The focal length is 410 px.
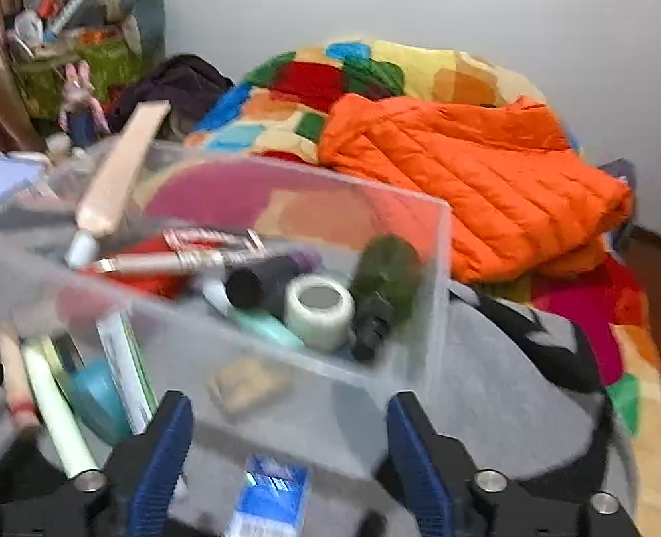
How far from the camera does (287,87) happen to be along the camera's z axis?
2.604 feet

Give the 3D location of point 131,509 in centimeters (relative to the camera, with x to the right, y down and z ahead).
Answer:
(-3.7, 4.6, 6.2)

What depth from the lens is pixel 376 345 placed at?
20.9 centimetres

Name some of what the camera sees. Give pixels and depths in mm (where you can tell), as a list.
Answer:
- blue packet (268, 514): 144 mm
- colourful quilt (361, 78): 812 mm
- green bottle (384, 274): 238 mm
- purple spray bottle (268, 277): 225 mm
- clear plastic bin (434, 284)
- white pen (175, 261): 242 mm

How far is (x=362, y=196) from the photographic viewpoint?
0.266m

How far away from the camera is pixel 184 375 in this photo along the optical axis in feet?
0.536

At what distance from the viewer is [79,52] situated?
1.281 m

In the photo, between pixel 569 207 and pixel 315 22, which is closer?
pixel 569 207

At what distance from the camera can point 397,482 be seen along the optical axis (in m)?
0.174

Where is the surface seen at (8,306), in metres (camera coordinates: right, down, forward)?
(-0.187, 0.019, 0.186)

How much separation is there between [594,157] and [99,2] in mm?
2318

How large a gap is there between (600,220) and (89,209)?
558 mm

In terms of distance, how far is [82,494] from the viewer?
0.197ft

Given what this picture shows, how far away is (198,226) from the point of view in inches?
12.37

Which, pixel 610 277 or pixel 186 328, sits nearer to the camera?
pixel 186 328

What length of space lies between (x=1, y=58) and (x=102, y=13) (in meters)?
0.521

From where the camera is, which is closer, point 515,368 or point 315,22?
point 515,368

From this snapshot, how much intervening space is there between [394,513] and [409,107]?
57.6 centimetres
